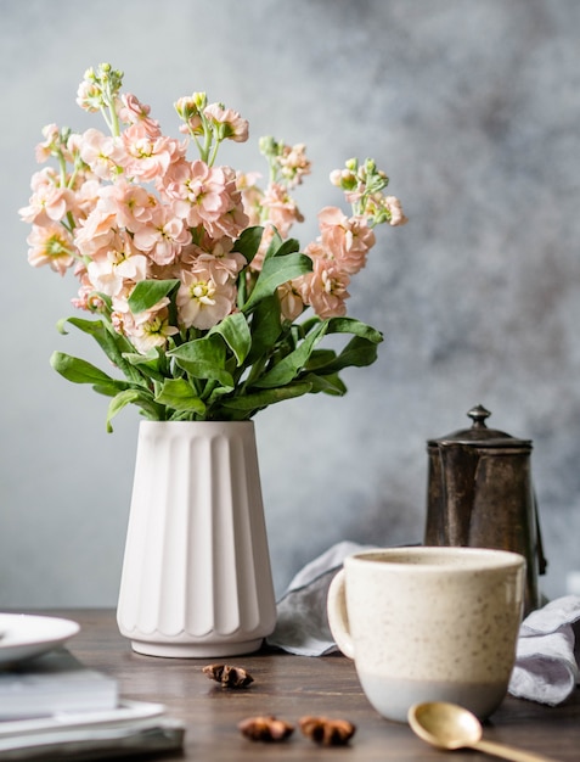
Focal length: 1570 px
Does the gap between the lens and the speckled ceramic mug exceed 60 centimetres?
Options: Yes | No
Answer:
Yes
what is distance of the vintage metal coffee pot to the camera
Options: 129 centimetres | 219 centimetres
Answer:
129 centimetres
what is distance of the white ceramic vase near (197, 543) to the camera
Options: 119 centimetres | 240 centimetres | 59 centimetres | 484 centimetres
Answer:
119 centimetres
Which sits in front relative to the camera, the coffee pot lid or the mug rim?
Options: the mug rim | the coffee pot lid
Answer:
the mug rim
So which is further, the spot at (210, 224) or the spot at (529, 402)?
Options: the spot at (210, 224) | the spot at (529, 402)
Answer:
the spot at (529, 402)
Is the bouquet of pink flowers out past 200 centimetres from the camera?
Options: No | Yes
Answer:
No
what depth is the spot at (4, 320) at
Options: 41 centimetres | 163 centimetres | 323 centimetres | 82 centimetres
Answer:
163 centimetres
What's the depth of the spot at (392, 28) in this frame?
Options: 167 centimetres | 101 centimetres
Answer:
167 centimetres
